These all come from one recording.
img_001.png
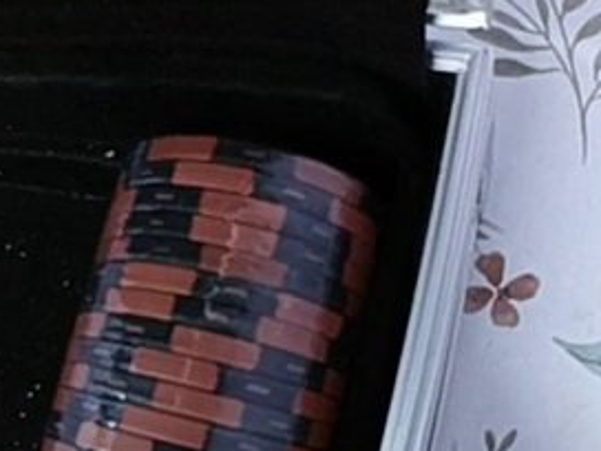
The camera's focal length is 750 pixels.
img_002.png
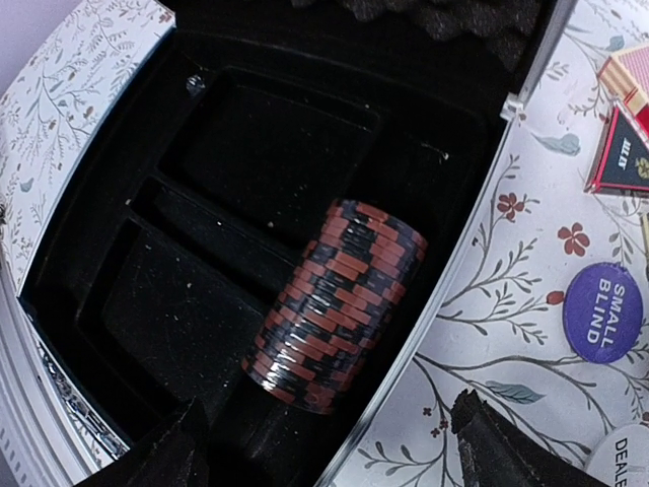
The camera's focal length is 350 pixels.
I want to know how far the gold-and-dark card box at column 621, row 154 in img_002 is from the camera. 12.9cm
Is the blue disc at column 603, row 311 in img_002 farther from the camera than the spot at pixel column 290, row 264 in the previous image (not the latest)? Yes
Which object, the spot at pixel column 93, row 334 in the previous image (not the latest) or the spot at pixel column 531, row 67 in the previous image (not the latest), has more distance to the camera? The spot at pixel column 531, row 67 in the previous image (not the latest)
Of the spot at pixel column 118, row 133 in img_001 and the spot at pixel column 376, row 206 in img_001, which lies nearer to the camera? The spot at pixel column 376, row 206 in img_001
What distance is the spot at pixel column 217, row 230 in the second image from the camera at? 15.7cm
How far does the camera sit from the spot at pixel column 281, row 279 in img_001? 8.7cm
